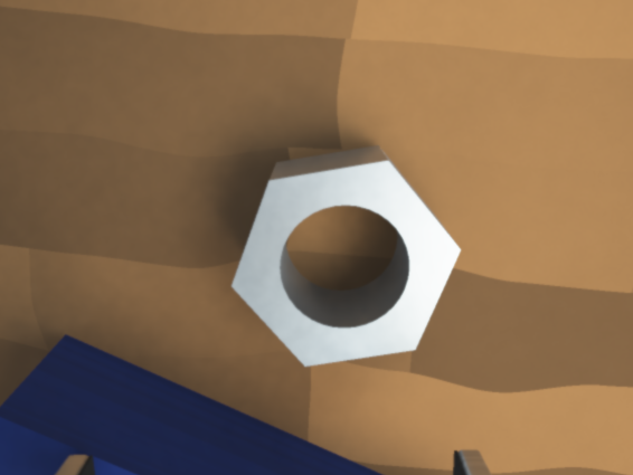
Input: What's the z-distance of the nut at pixel (x=364, y=309) from the camera?
Output: 0.131m
Input: How far away from the viewer does point (x=513, y=131) sit?
Output: 0.133m
Input: Find the depth of point (x=200, y=93).
Output: 0.132m
